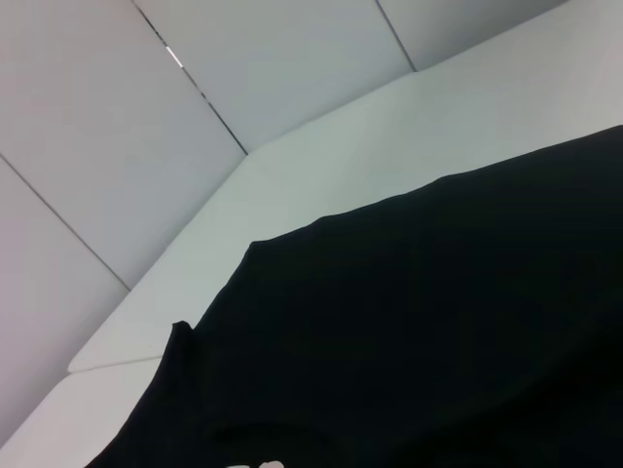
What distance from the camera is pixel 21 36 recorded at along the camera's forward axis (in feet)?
2.995

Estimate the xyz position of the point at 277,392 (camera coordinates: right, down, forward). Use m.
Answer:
(-0.032, 0.127, 0.482)

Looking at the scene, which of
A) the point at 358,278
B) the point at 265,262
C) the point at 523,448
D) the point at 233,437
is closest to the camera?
the point at 523,448

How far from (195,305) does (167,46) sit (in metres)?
0.588

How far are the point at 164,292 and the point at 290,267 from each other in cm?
27.8

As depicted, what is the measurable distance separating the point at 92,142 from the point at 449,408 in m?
0.803

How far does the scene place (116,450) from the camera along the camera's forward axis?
556mm

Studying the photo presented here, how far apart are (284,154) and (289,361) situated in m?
0.611

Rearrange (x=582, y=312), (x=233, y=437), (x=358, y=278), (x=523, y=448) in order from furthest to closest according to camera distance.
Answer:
(x=358, y=278) → (x=233, y=437) → (x=582, y=312) → (x=523, y=448)

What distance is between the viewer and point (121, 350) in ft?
2.536

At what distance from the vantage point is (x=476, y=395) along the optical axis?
1.168ft

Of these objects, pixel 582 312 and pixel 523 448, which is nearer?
pixel 523 448

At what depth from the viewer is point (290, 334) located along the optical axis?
541 millimetres

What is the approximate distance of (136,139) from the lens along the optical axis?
3.400 feet

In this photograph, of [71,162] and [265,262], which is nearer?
[265,262]

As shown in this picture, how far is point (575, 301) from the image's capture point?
373 millimetres

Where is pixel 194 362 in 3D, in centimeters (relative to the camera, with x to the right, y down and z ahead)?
(-12.6, 12.8, 60.6)

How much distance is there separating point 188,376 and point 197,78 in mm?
713

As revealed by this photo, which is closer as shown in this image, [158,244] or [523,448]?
[523,448]

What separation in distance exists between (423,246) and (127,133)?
685 millimetres

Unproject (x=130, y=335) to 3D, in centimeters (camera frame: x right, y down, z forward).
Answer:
(-24.9, 13.3, 79.4)

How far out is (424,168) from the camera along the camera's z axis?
0.669 m

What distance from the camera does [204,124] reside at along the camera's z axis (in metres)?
1.153
